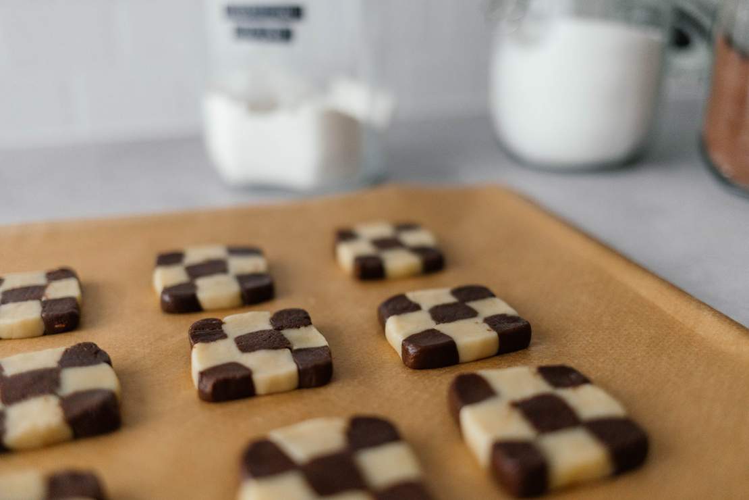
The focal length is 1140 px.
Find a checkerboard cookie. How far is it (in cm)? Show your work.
Position in the image: (451, 327)
Edge pixels: (380, 323), (530, 328)
Apparent size = √((530 - 380)² + (328 - 323)²) = 150 px
Physical size ≈ 5.2 cm
Depth = focal length · physical size / apparent size = 1140 · 5.2 / 150 = 39.5 cm
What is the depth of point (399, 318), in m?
0.401
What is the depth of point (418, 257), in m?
0.456
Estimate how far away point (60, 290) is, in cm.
42.6
